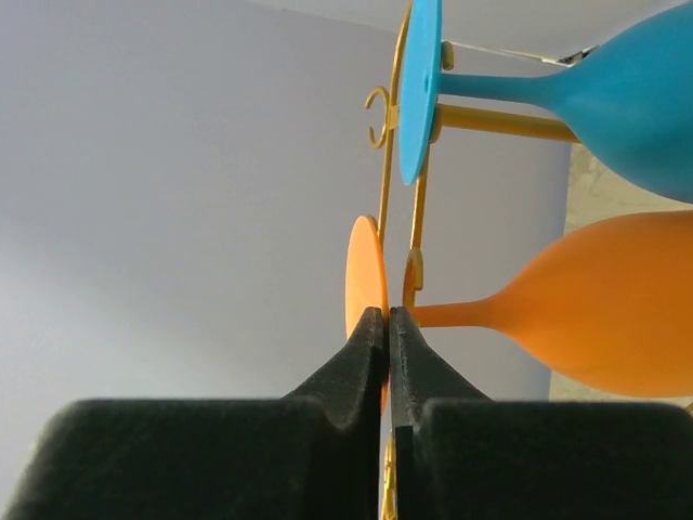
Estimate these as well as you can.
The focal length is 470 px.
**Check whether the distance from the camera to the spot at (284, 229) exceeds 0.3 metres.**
yes

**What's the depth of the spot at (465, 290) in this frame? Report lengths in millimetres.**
630 millimetres

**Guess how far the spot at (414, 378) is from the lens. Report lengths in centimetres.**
9 centimetres

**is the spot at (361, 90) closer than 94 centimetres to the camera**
yes

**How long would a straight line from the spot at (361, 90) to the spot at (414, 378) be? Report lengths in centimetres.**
56 centimetres

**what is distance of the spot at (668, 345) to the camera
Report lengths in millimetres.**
153 millimetres

